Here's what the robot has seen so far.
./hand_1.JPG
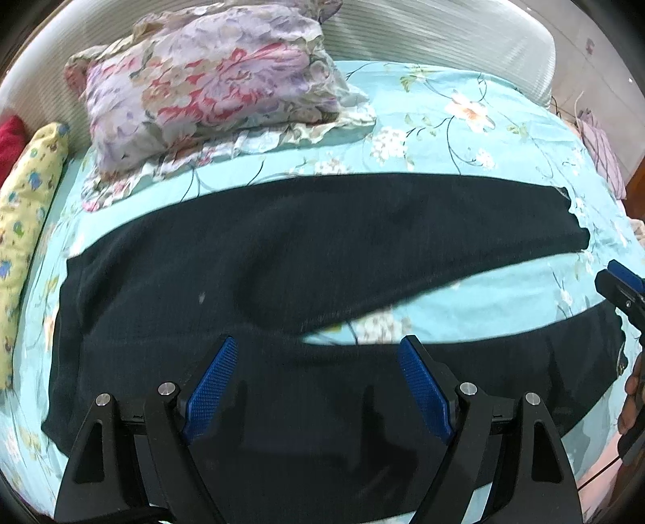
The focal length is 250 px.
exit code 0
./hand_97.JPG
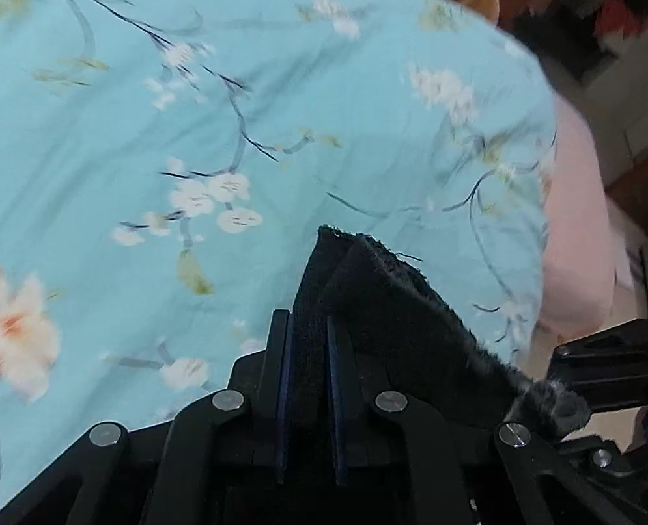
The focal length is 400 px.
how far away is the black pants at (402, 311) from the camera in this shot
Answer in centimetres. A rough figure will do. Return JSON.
{"value_cm": 12}
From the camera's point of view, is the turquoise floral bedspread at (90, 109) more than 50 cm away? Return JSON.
{"value": false}
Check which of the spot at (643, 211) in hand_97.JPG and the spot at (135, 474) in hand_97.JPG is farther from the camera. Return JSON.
{"value": "spot at (643, 211) in hand_97.JPG"}
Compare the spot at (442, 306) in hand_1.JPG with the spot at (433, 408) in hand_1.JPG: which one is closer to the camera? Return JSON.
{"value": "spot at (433, 408) in hand_1.JPG"}
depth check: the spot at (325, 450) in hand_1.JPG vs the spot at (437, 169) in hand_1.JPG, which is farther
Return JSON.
{"value": "spot at (437, 169) in hand_1.JPG"}
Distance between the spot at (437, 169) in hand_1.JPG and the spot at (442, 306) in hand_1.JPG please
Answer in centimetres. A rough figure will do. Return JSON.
{"value_cm": 17}
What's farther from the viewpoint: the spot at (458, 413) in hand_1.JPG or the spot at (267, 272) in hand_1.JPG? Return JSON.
{"value": "spot at (267, 272) in hand_1.JPG"}
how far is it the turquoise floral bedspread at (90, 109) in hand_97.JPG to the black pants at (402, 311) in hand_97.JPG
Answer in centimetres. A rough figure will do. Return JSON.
{"value_cm": 23}
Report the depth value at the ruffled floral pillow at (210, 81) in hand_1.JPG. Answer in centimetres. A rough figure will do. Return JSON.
{"value_cm": 21}
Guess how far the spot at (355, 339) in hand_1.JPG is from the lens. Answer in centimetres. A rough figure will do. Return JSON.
{"value_cm": 19}
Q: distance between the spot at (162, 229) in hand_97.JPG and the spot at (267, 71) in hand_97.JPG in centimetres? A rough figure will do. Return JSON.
{"value_cm": 15}
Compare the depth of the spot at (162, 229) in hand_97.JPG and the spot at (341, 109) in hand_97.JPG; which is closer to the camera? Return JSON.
{"value": "spot at (162, 229) in hand_97.JPG"}
